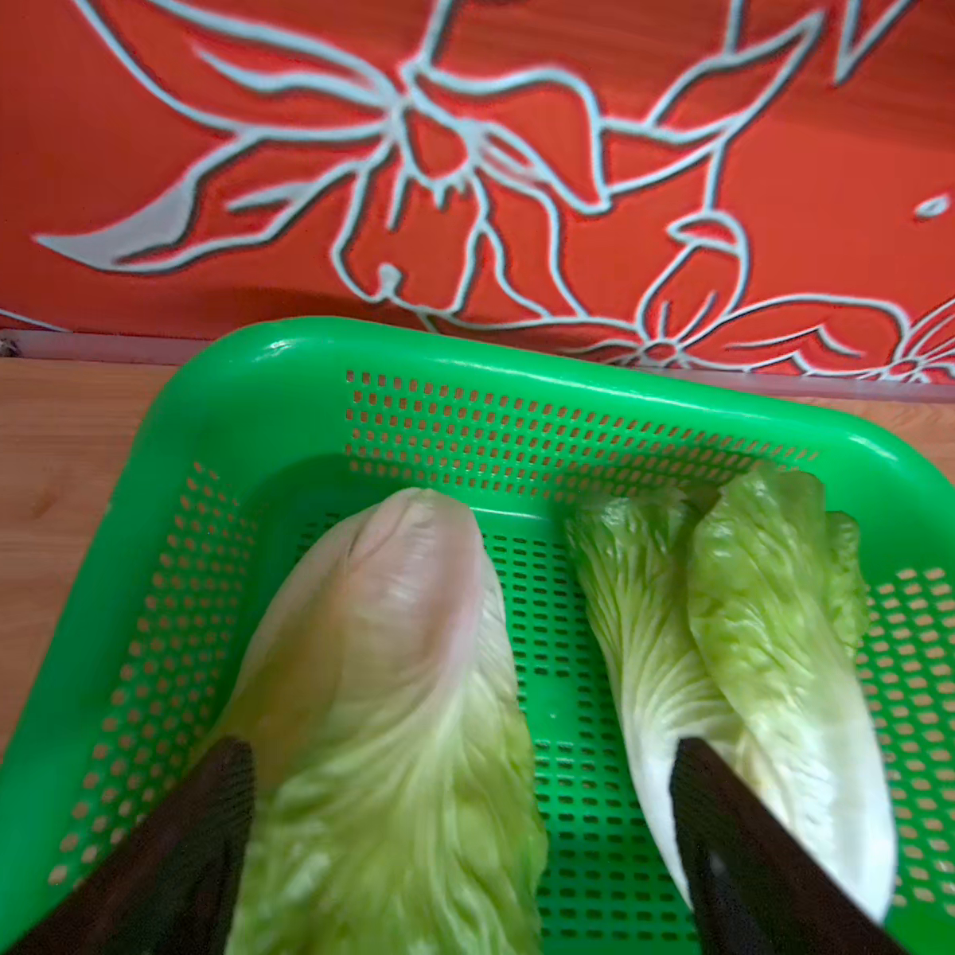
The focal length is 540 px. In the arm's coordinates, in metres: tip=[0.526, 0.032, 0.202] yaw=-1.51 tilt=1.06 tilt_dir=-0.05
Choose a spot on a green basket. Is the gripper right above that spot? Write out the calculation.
Green basket: pixel (321, 412)
Going straight down, the gripper lands at: (397, 809)
Gap right in the image ≈ -0.051 m
Gap up in the image ≈ 0.146 m
Image right, in the arm's axes = (cos(yaw), sin(yaw)) = (cos(-1.51), sin(-1.51)) = (0.061, -0.998)
Image up, in the arm's axes = (-sin(yaw), cos(yaw)) = (0.998, 0.061)
Move = gap right × image right + gap up × image up = -0.051 × (0.061, -0.998) + 0.146 × (0.998, 0.061) = (0.143, 0.060) m
New position = tip + move = (0.526, 0.032) + (0.143, 0.060) = (0.669, 0.092) m
Length of the move = √(0.143² + 0.060²) = 0.155 m
Lined up (within 0.02 m)? 0.155 ≥ 0.02, so no
